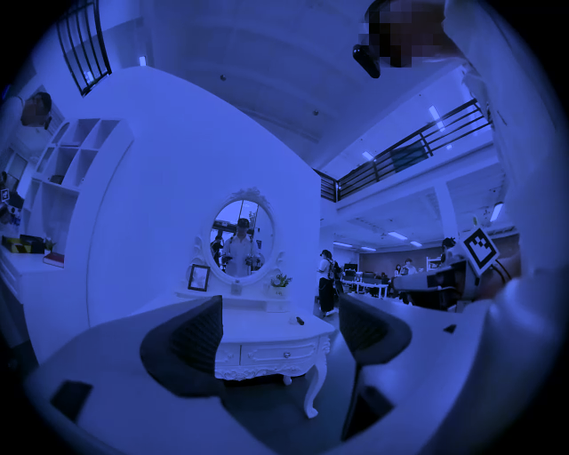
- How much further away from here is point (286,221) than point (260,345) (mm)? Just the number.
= 678
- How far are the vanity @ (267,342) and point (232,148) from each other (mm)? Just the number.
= 1404
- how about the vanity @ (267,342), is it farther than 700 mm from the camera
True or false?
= false
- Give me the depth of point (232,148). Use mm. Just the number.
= 1064
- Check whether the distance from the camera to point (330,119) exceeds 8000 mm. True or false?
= false
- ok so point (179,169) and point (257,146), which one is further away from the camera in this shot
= point (257,146)
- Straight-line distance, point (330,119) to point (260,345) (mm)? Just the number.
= 6215
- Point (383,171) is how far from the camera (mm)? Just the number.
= 2875
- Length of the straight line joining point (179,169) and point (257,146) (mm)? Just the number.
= 741
